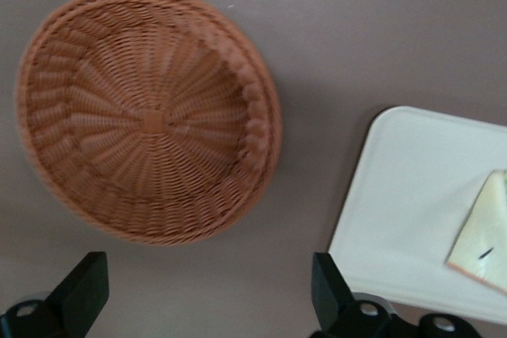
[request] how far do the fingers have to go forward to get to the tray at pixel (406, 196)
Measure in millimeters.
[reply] That'd be 267 millimeters.
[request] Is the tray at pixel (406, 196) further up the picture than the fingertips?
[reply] Yes.
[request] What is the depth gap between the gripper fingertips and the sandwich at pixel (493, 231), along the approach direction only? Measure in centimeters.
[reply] About 26.4 centimeters along the axis.
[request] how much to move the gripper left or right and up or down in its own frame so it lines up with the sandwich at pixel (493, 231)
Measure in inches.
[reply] Go 13.4 inches right and 4.0 inches down.
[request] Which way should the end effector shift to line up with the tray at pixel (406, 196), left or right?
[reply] Right for the tray at pixel (406, 196).
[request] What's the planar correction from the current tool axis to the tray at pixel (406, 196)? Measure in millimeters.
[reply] Move the gripper 226 millimeters right and 57 millimeters down.
